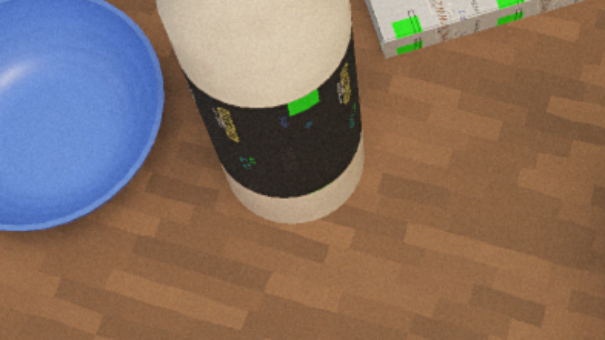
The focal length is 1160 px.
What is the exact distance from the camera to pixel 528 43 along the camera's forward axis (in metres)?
0.637

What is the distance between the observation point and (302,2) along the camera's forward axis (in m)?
0.425

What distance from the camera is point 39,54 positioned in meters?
0.650

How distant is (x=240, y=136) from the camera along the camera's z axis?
50.5 centimetres

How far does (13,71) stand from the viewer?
2.130 feet

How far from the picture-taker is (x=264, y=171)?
541 millimetres

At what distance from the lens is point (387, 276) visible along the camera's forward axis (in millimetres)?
597
